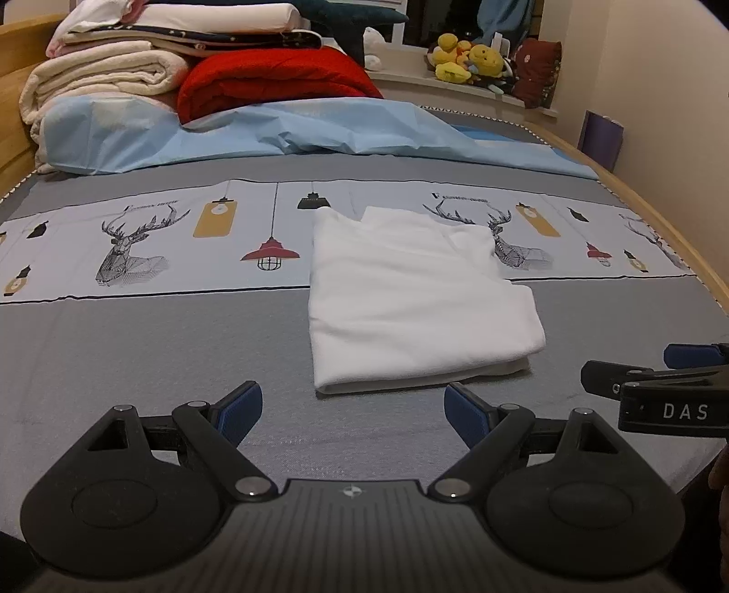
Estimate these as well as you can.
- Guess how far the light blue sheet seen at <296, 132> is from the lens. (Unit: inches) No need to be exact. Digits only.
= 28
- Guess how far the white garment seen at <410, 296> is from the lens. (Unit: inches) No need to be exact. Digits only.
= 14
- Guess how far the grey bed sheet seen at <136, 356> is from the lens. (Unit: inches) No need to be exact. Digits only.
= 12
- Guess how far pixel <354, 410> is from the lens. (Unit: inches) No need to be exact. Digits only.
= 12
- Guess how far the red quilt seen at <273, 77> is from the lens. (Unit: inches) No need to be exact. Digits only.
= 27
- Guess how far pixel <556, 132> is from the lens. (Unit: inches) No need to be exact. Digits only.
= 51
